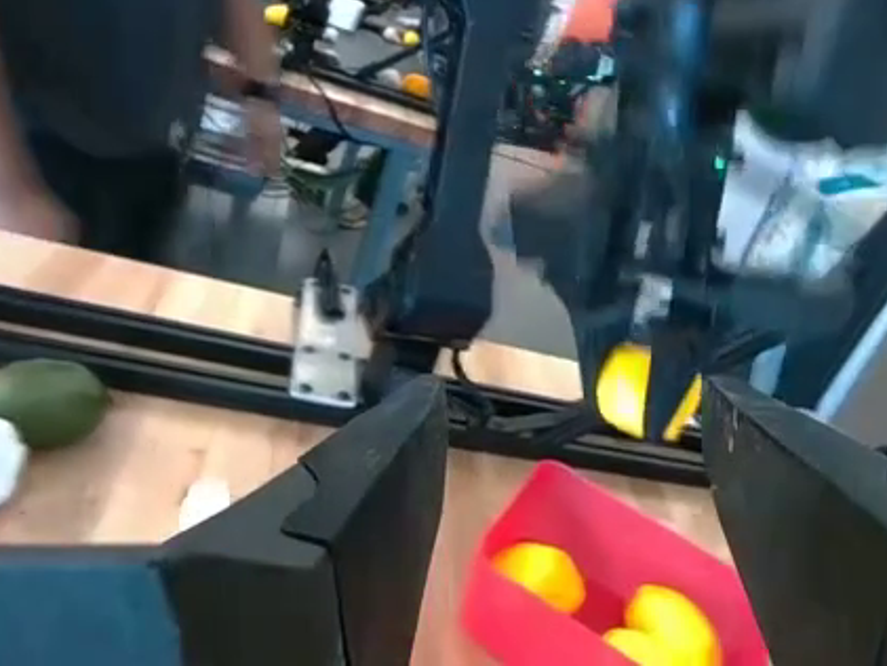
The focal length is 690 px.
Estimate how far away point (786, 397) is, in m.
0.640
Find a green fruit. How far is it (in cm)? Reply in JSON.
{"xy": [45, 393], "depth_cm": 41.6}
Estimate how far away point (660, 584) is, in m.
0.486
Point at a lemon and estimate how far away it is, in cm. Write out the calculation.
Location: (531, 563)
Opposite edges: (509, 548), (584, 596)
Size in pixels = √((584 - 509)² + (596 - 548)²) = 89 px
Physical size ≈ 5.9 cm
Depth = focal length × physical size / size in pixels = 690 × 5.9 / 89 = 45.7 cm
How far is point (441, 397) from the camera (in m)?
0.098
